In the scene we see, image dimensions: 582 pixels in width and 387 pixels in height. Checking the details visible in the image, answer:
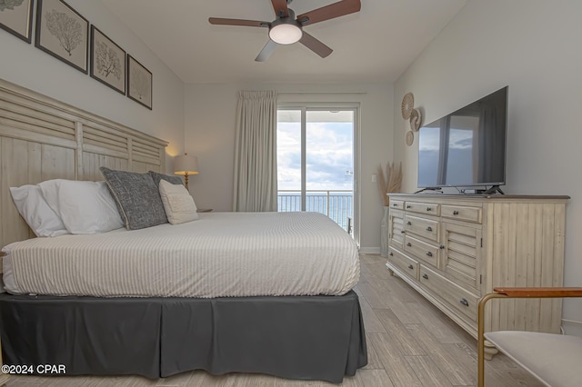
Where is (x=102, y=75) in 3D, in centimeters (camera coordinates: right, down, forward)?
(-173, -108, 243)

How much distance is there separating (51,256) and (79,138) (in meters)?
1.11

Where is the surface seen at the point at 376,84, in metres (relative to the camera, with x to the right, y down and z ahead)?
(1.40, -1.79, 4.33)

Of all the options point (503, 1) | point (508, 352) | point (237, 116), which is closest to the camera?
point (508, 352)

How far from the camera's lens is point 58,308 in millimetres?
1437

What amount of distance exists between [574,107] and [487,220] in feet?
2.73

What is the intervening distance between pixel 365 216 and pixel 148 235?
138 inches

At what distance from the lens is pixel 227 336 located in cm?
144

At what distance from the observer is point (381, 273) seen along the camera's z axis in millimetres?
3322

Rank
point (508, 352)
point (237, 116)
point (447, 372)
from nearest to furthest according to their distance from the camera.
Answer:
point (508, 352)
point (447, 372)
point (237, 116)

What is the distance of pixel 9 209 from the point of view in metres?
1.59

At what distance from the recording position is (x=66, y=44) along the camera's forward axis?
6.72ft

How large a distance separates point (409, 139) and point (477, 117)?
68.1 inches

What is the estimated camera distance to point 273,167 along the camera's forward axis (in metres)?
4.27

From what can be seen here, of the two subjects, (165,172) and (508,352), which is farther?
(165,172)

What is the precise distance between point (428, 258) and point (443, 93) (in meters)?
1.86

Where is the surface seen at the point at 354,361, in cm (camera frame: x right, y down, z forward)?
(34, 91, 144)

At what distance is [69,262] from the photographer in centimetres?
142

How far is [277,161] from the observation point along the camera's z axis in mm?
4414

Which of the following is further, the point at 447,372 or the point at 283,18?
the point at 283,18

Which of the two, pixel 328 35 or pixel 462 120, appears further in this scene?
pixel 328 35

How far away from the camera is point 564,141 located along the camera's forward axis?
163cm

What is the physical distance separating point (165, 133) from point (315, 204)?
9.26ft
